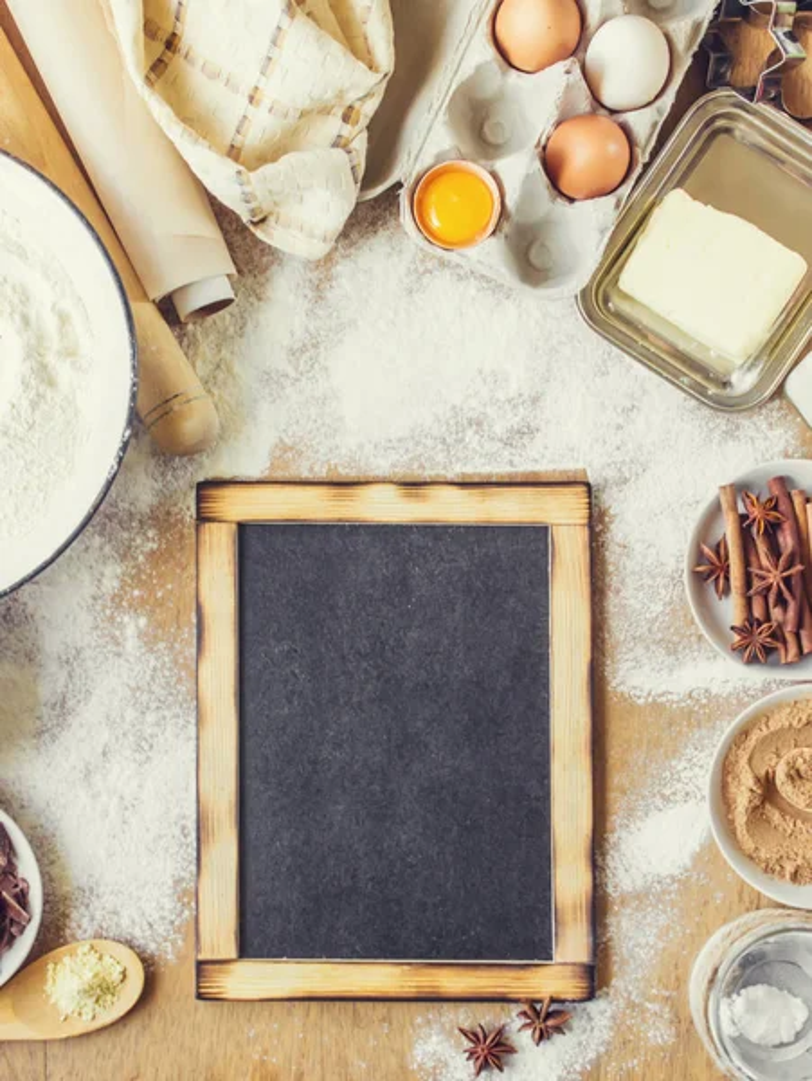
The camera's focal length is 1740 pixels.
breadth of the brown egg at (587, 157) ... 44mm
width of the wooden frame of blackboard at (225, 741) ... 211mm
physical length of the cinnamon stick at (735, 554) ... 75mm
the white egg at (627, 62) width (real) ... 41mm
